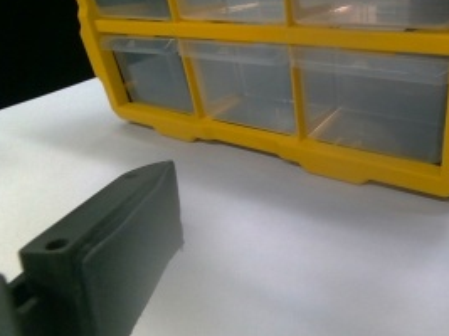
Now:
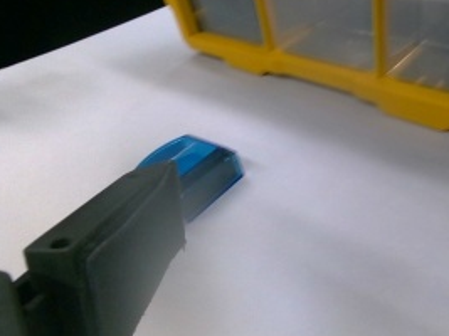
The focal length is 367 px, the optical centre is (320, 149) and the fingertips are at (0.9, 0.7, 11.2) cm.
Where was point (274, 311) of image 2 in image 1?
out of view
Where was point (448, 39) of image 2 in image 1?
[359, 105]
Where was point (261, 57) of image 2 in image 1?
[191, 125]
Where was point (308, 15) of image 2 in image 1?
[236, 86]
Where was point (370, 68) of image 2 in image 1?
[293, 131]
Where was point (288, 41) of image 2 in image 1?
[218, 109]
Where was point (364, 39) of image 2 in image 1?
[288, 107]
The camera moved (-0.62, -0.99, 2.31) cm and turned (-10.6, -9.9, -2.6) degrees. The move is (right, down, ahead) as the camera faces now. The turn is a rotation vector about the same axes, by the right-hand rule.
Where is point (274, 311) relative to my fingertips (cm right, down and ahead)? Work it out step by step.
Match in image 1: out of view, so can't triangulate
Depth by eye: about 17.3 cm
Right of the camera = (x - centre x) * depth / focal length = (274 - 320) * 17.3 / 367 = -2.2 cm
Down from the camera = (y - centre y) * depth / focal length = (311 - 149) * 17.3 / 367 = 7.6 cm
Offset = (right, down, depth) - fingertips = (-2.2, 7.6, 17.3) - (0.9, 0.7, 11.2) = (-3.1, 6.9, 6.1) cm
If I closed now, would that point be between the fingertips? no
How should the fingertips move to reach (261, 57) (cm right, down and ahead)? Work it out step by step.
Match in image 1: (191, 125)
Lens distortion: small
Corrected for the turn = (191, 125) rotated by (10.6, 9.9, 2.6) degrees = (259, 53)
Parallax in y = 53 - 57 = -4 px, too small to triangulate
Depth by eye: about 34.7 cm
Right of the camera = (x - centre x) * depth / focal length = (261 - 320) * 34.7 / 367 = -5.6 cm
Down from the camera = (y - centre y) * depth / focal length = (57 - 149) * 34.7 / 367 = -8.7 cm
Offset = (right, down, depth) - fingertips = (-5.6, -8.7, 34.7) - (0.9, 0.7, 11.2) = (-6.5, -9.4, 23.5) cm
If I closed now, would that point be between the fingertips? no
